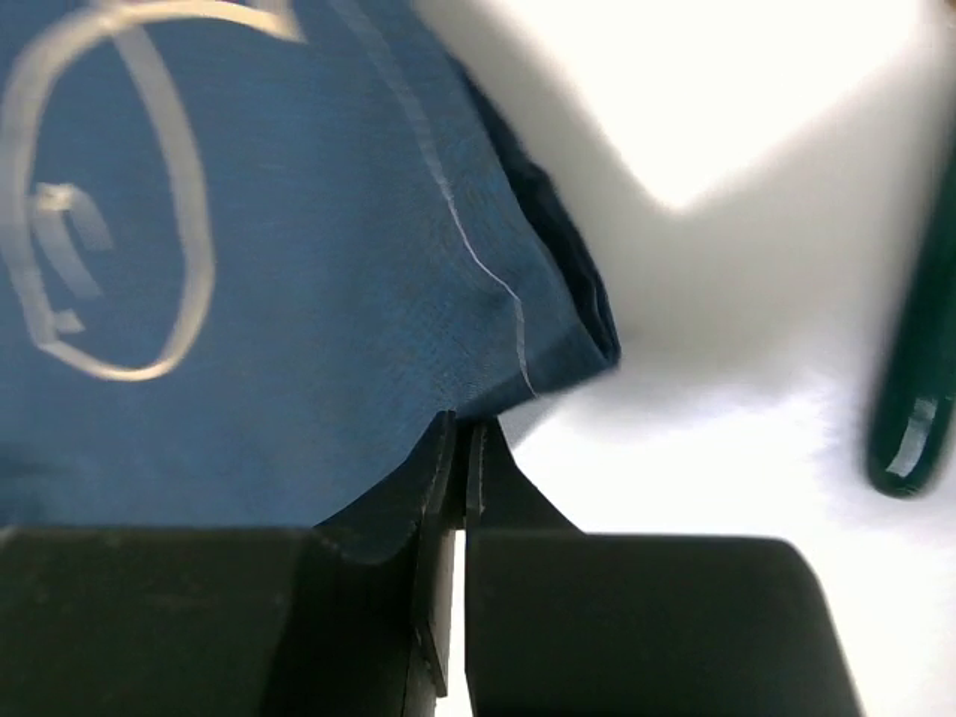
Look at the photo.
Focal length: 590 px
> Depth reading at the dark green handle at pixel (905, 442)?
approx. 0.124 m
